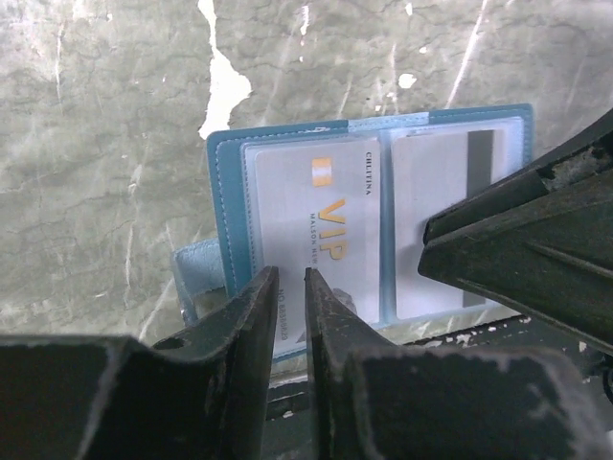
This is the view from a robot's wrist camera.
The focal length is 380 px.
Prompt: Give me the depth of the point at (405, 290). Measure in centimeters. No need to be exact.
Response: ~18 cm.

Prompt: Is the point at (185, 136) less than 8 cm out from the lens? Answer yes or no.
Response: No.

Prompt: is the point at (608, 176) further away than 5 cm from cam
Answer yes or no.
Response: Yes.

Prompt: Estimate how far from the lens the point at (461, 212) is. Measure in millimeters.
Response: ~153 mm.

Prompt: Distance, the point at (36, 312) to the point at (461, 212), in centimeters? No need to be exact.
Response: ~17 cm.

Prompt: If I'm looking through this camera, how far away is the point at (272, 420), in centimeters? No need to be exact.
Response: ~18 cm.

